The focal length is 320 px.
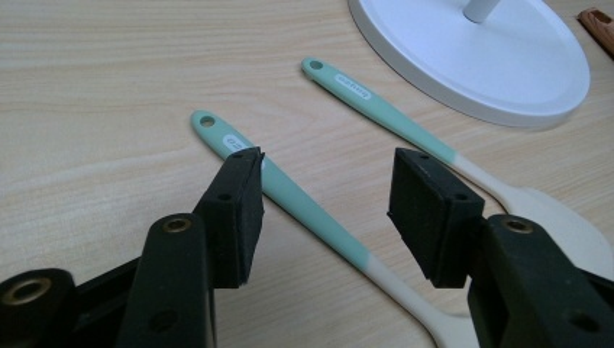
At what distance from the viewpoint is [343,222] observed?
0.15 m

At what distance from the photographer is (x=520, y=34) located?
0.26 metres

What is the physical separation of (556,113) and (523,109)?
29 millimetres

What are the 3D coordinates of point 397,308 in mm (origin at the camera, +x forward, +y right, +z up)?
(137, 40, -59)

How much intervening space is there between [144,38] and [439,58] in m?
0.19

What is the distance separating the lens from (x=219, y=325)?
0.387 ft

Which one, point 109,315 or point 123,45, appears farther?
point 123,45

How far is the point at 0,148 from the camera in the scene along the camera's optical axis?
5.13 inches

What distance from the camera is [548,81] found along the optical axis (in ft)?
0.77

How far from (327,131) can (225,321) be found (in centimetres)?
10.7

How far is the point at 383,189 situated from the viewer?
16.5 cm

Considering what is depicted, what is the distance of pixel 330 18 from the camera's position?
22.7 centimetres

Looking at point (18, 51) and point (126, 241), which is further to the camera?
point (18, 51)

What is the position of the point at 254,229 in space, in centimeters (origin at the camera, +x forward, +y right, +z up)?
(9.4, -1.6, -1.6)

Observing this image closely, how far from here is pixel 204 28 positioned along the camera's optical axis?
19.2 centimetres

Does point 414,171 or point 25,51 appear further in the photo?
point 25,51

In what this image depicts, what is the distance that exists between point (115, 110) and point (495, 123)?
230 millimetres

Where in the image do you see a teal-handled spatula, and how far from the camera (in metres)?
(384, 115), 0.182 metres

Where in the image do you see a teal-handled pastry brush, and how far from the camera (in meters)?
(290, 192), 0.145 meters
